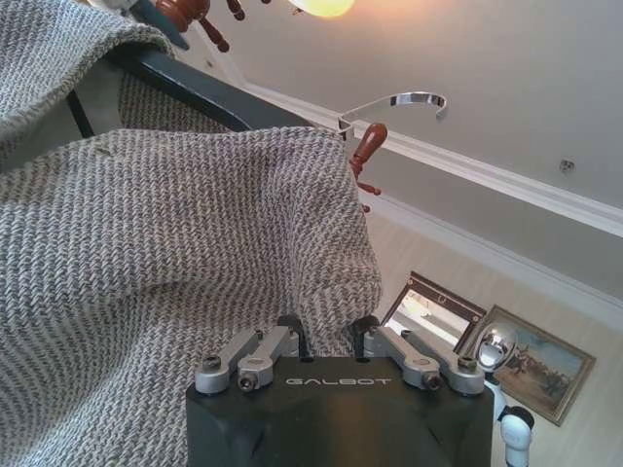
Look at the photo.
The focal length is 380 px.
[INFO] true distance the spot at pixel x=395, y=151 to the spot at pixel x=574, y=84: 1.5m.
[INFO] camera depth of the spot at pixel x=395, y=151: 3.2m.
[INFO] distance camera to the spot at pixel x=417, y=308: 3.5m.
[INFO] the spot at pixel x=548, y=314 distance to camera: 3.2m.
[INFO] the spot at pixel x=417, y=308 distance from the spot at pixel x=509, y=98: 2.0m.
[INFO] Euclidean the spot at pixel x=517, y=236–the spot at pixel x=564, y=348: 1.0m.
